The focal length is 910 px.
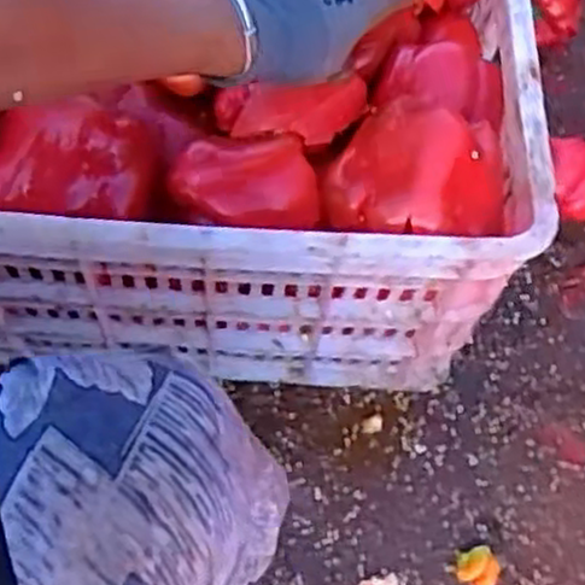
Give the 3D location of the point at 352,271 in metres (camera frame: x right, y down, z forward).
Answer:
(0.038, -0.014, 0.592)

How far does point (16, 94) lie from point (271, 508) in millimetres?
216

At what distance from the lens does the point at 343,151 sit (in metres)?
0.608

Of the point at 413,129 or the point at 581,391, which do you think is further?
the point at 581,391

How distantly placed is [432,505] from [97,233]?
0.398 m

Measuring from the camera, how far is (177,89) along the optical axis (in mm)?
627

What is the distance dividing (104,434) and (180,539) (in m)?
0.046

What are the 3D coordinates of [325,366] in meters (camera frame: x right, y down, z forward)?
(0.027, 0.061, 0.799)

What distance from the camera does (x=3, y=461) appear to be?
0.342 metres

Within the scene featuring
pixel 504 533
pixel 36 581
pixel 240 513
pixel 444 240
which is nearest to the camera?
pixel 36 581

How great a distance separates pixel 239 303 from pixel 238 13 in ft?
0.841

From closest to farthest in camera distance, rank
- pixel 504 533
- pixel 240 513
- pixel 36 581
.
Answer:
1. pixel 36 581
2. pixel 240 513
3. pixel 504 533

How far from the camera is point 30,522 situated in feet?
1.093

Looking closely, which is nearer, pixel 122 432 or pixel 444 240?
pixel 122 432

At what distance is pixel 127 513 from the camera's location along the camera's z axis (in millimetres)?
334

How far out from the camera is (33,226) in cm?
55.0

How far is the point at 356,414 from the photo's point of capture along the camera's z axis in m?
0.820

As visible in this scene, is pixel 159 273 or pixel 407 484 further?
pixel 407 484

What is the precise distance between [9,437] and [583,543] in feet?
1.915

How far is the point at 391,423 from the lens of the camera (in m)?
0.821

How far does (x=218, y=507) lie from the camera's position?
35.3cm

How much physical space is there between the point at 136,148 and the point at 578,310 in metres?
0.482

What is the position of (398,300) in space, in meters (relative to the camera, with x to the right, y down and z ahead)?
(0.075, 0.004, 0.658)
